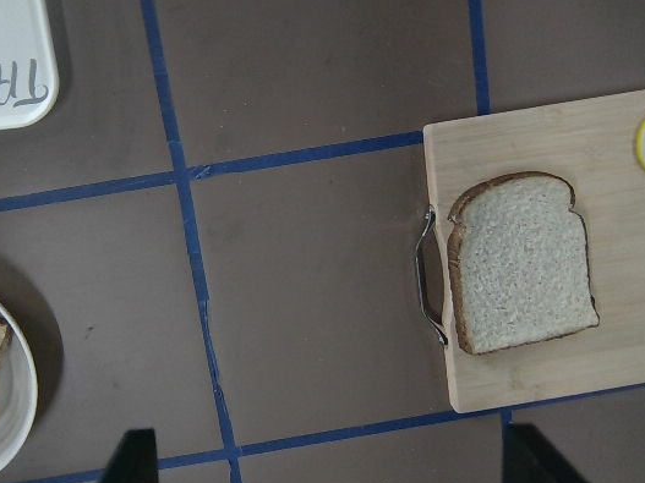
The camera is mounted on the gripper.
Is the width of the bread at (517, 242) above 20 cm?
No.

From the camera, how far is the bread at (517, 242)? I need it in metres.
0.430

